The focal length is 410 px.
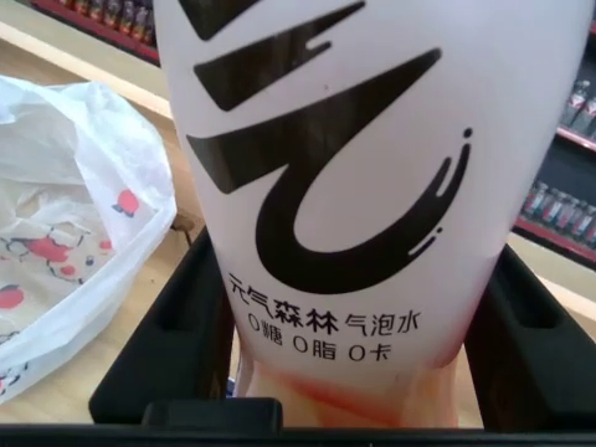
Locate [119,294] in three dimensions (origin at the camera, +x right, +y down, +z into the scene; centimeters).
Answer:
(-14.5, 5.8, 33.4)

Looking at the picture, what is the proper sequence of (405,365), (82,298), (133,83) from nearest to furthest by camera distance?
(405,365) < (82,298) < (133,83)

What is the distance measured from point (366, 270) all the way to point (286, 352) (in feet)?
0.09

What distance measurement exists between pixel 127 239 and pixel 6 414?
0.555 feet

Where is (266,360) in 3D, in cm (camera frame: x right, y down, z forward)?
(-0.7, 3.0, 8.8)

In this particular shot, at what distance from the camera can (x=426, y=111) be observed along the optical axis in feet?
0.17

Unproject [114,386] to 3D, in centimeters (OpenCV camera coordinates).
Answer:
(-3.0, 2.7, 6.7)

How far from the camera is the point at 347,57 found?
0.05 meters

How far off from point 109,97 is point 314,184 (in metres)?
0.38

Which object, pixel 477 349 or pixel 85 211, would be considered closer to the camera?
pixel 477 349

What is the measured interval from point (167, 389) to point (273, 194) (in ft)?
0.12

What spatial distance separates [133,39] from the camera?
5.840 ft

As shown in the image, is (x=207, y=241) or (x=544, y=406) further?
(x=207, y=241)

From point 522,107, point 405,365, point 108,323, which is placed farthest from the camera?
point 108,323

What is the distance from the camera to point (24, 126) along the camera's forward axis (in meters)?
0.41

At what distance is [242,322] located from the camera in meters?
0.09

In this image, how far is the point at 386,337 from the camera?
75 millimetres

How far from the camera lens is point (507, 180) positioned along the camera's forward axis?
6.2cm

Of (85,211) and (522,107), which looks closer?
(522,107)

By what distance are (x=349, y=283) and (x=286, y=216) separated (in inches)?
0.63

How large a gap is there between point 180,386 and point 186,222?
0.54 m

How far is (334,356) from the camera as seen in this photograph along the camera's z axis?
7.8cm

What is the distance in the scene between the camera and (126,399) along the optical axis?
64 mm
